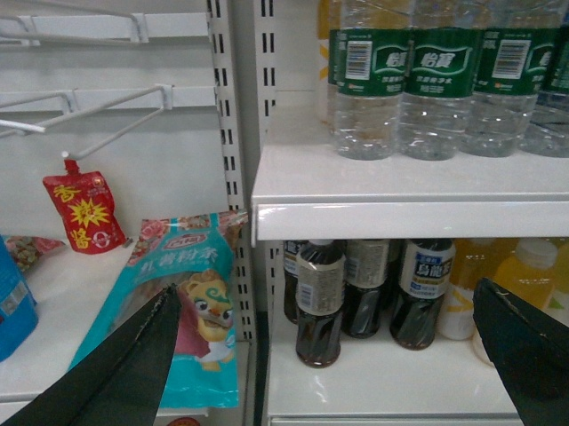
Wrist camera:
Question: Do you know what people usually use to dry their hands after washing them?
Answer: A towel

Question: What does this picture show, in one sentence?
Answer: It shows white shelves stocked with bottled drinks on the right and packaged goods on the left, with dark gripper fingers in the foreground.

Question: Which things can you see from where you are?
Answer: Bottles, a teal bag, a red pouch, white shelves, hooks

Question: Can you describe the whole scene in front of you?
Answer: I'm looking at white store-style shelves divided by a slotted metal upright. On the left are a teal bag with a cartoon animal and a red pouch, below some empty white hooks. On the right, clear bottles with green labels stand above dark bottles and yellow-orange ones, and two dark gripper fingers show at the lower edges.

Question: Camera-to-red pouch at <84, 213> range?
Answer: The red pouch at <84, 213> has a depth from the camera of 62 centimetres.

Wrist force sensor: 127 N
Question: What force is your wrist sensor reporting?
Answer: My wrist sensor is reporting 127 N.

